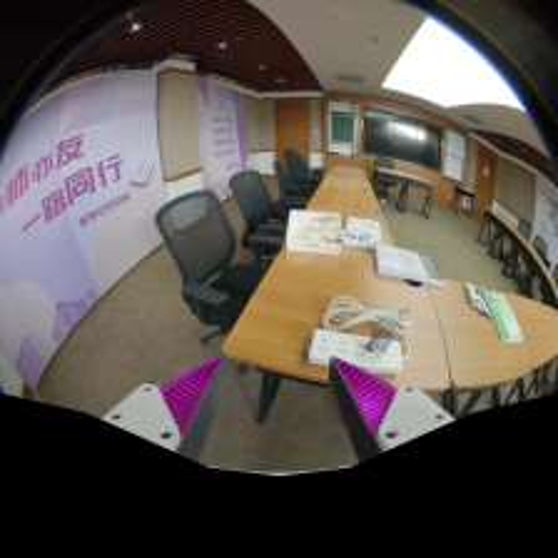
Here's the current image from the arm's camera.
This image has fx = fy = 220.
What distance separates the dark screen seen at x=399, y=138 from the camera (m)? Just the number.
3.96
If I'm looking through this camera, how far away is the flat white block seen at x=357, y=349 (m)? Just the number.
0.45
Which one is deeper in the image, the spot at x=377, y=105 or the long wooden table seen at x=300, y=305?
spot at x=377, y=105
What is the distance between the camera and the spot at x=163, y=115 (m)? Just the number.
1.64
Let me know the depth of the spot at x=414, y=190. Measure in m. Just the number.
4.44
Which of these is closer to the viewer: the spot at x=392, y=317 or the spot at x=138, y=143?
spot at x=392, y=317
